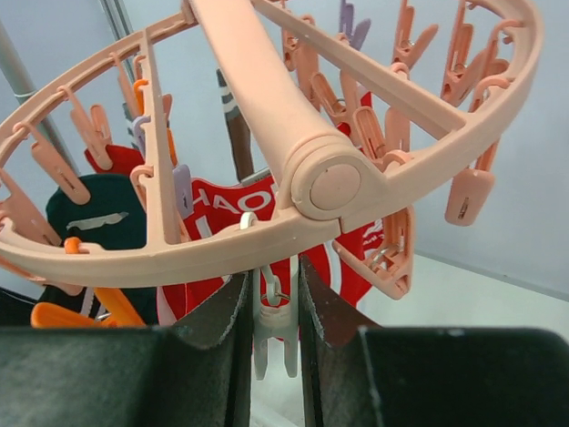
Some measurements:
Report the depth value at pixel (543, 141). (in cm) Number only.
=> 46.8
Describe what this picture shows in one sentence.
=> A dark gripper is in front of a peach-coloured plastic hanging rack with many clips, with red and dark green fabric items behind it.
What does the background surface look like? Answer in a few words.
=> Plain and pale grey-white
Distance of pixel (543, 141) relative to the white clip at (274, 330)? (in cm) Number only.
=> 50.6
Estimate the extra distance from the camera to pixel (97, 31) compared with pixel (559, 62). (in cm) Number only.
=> 28.1
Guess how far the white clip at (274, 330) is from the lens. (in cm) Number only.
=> 12.5
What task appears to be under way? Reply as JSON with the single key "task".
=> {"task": "handling a clip rack with fabric items"}
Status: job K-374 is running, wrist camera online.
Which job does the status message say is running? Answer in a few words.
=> K-374
